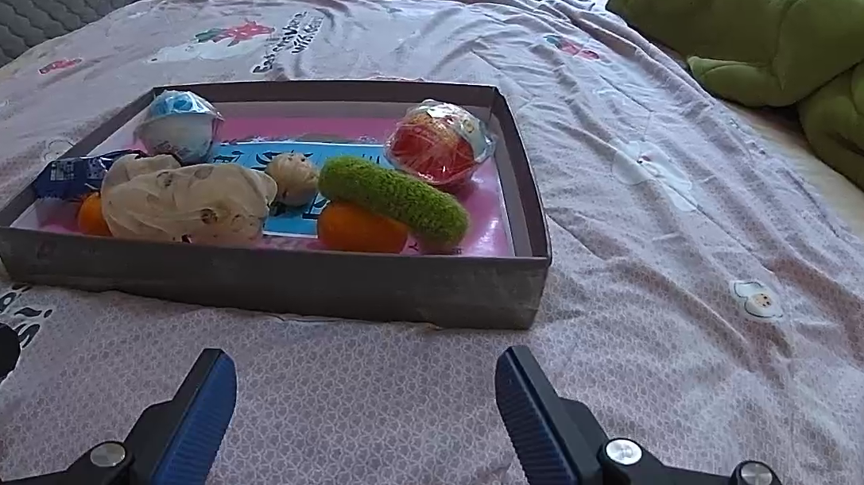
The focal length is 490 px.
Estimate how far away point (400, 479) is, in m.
0.14
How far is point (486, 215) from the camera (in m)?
0.26
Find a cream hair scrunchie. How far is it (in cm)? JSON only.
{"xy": [187, 202], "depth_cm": 19.6}
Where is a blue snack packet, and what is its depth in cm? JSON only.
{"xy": [76, 178], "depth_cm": 25.9}
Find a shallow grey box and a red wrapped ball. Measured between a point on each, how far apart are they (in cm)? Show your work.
Shallow grey box: at (279, 282), depth ≈ 20.4 cm
Red wrapped ball: at (442, 149), depth ≈ 25.5 cm
Difference in the image plane ≈ 10.0 cm
Depth difference = 25.5 − 20.4 = 5.1 cm
Straight-line distance = √(difference in the image plane² + depth difference²) = √(10.0² + 5.1²) = 11.2 cm
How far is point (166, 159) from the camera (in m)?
0.22
